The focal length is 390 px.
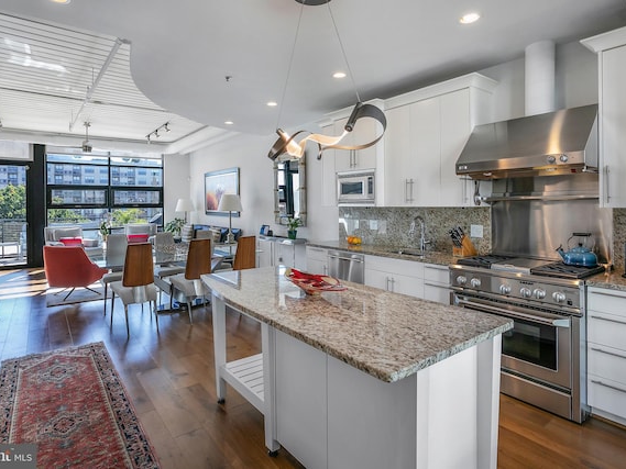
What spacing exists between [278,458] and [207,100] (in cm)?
371

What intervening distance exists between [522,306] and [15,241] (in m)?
10.00

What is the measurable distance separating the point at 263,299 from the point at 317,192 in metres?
3.82

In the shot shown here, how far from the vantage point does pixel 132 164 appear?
33.2 ft

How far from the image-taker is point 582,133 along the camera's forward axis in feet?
8.61

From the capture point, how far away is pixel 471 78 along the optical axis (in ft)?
10.8

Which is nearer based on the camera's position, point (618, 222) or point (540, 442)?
point (540, 442)

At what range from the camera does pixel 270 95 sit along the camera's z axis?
165 inches

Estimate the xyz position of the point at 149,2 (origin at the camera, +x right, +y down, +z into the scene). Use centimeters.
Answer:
(-101, -143, 239)

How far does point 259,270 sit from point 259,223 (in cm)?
446

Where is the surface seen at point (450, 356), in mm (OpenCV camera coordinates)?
(508, 451, 1433)

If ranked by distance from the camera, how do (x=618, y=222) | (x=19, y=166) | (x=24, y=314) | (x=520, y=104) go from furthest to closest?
(x=19, y=166)
(x=24, y=314)
(x=520, y=104)
(x=618, y=222)

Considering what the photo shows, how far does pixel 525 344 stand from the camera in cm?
277

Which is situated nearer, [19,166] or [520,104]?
[520,104]

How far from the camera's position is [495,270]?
291cm

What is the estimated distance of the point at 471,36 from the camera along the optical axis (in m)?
2.86

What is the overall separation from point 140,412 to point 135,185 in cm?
865

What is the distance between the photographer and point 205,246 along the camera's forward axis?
15.2 ft

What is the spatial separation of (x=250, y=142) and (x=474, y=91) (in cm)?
495

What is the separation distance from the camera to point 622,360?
2370 millimetres

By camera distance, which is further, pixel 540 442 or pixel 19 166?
pixel 19 166

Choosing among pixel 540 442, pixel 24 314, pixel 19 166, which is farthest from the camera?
pixel 19 166

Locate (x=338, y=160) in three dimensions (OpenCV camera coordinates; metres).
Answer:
(0.30, -0.88, 4.64)
